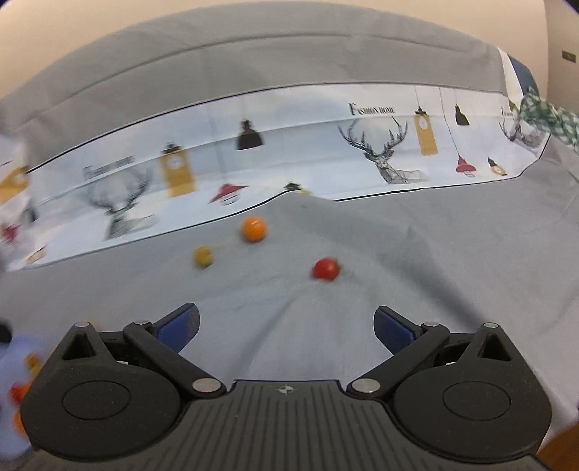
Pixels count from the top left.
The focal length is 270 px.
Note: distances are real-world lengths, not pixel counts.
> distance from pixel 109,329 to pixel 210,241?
8.1 in
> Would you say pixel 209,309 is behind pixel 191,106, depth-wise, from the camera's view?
no
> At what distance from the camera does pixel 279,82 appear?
19.2 in
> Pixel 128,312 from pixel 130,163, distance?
13.3 in
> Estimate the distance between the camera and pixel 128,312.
12.1 in
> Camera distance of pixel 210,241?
16.4 in
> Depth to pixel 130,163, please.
19.2 in
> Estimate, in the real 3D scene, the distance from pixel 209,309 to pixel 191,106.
15.9 in
